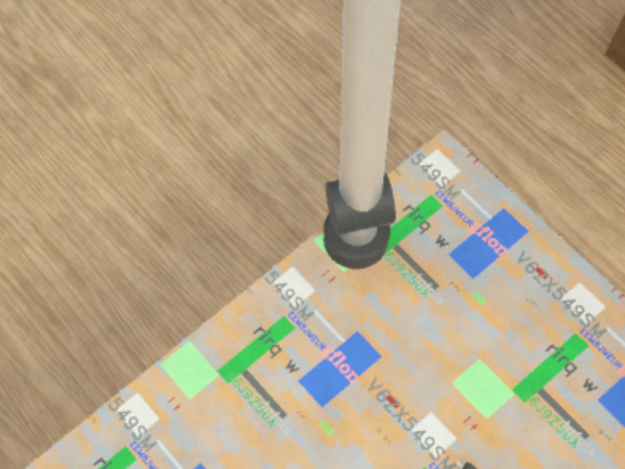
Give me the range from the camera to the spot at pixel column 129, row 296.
6.9ft
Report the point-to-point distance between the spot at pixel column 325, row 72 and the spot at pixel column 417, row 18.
0.9ft
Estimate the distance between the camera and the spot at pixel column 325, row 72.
7.7ft
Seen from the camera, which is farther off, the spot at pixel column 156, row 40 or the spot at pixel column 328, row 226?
the spot at pixel column 156, row 40
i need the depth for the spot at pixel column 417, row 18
7.9ft
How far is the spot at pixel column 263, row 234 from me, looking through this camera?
7.1ft
